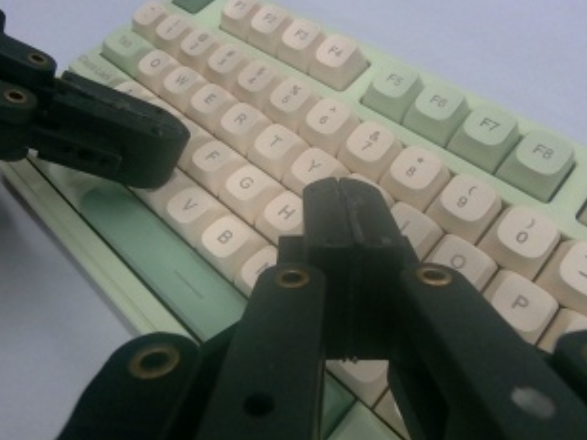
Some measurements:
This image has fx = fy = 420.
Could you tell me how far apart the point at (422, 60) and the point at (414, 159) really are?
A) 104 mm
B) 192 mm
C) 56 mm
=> A)
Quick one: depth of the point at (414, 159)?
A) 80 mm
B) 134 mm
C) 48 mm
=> B)
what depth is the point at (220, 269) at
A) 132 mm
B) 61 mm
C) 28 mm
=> A)
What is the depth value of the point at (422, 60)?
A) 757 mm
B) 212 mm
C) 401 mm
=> B)
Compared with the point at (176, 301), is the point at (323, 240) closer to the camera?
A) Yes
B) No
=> A)
